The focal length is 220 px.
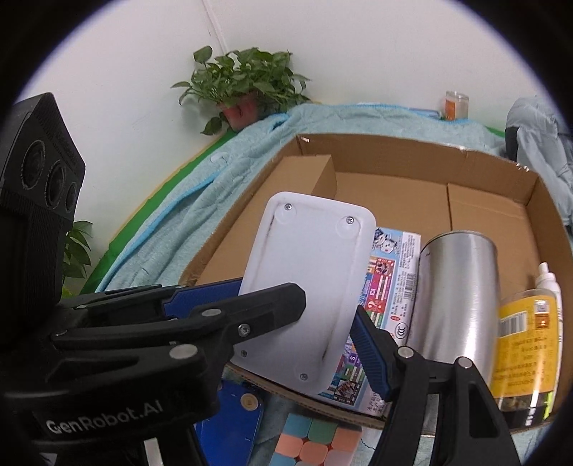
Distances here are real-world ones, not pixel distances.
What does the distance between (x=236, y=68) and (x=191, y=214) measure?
1.721 feet

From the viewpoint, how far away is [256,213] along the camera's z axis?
0.24 m

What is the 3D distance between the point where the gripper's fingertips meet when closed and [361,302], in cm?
7.1

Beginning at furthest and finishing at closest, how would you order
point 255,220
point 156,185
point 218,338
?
1. point 156,185
2. point 255,220
3. point 218,338

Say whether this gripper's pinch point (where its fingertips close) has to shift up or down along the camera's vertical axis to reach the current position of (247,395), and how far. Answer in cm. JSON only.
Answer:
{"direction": "down", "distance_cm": 6.9}

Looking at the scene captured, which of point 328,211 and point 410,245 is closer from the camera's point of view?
point 328,211

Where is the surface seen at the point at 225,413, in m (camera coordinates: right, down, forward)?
(-0.048, 0.128, 0.128)

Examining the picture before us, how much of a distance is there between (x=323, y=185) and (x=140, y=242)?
328 millimetres

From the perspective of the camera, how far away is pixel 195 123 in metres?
0.66

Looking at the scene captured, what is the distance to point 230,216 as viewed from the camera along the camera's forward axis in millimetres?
235

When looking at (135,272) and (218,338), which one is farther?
(135,272)

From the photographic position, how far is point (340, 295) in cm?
11.5

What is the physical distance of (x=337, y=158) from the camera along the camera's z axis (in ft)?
1.11

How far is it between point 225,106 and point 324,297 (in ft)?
2.47

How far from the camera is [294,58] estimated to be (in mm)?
565

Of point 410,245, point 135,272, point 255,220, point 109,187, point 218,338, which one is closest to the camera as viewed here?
point 218,338

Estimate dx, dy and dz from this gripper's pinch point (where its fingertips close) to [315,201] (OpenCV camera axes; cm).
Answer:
(1.6, -6.5, 0.6)

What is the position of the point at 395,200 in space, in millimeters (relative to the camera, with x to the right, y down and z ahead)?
(153, -66, 283)

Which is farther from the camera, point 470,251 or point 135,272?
point 135,272

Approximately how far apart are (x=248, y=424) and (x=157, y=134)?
30.07 inches

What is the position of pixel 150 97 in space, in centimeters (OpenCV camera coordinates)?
(-43.5, -47.1, 46.9)

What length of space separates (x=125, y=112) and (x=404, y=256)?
0.75 meters

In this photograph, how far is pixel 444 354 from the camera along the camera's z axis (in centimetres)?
9.3

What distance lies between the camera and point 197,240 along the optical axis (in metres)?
0.35

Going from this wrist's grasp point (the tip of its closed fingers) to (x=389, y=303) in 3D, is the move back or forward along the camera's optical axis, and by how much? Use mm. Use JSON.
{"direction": "forward", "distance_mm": 33}

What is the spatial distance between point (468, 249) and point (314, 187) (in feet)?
0.57

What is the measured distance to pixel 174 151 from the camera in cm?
63.1
